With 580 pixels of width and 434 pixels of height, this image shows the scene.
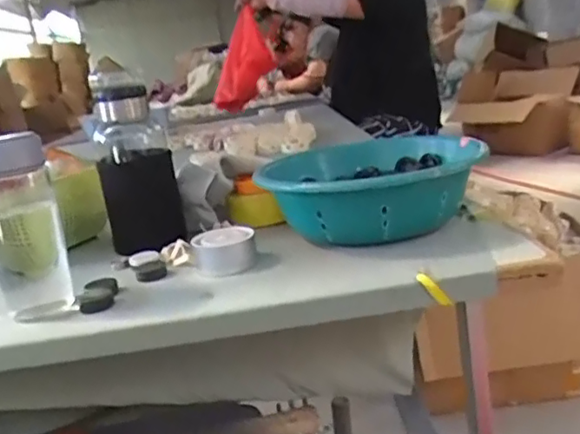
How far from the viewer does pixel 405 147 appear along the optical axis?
80.1cm

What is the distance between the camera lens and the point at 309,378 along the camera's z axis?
0.706 meters

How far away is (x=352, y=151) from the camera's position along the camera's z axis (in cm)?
82.9

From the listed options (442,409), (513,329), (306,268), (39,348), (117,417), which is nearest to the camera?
(39,348)

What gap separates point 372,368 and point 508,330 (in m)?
1.165

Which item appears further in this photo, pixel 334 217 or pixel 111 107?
pixel 111 107

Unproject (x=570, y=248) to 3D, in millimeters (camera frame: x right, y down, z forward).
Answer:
(694, 79, 1478)

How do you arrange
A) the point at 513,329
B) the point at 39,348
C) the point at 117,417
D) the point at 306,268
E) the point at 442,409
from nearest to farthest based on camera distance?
the point at 39,348
the point at 306,268
the point at 117,417
the point at 442,409
the point at 513,329

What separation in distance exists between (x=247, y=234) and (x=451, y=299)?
0.758 ft

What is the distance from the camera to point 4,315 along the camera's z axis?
1.929ft

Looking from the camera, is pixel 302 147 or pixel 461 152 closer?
pixel 461 152

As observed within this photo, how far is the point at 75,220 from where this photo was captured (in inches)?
32.65

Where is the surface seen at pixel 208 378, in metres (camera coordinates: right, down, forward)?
(-0.094, 0.186, 0.687)

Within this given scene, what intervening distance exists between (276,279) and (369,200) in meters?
0.122

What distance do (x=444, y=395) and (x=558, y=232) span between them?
0.537 meters

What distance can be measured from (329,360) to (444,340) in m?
0.686

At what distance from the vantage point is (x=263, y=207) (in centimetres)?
78.6

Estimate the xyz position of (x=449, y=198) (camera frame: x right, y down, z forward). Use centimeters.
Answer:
(16.6, -1.9, 62.1)

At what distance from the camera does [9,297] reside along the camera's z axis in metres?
0.585

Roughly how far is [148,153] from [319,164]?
0.223 metres

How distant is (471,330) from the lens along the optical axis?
747mm

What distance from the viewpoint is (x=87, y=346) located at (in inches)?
21.47

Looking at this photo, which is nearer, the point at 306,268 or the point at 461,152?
the point at 306,268
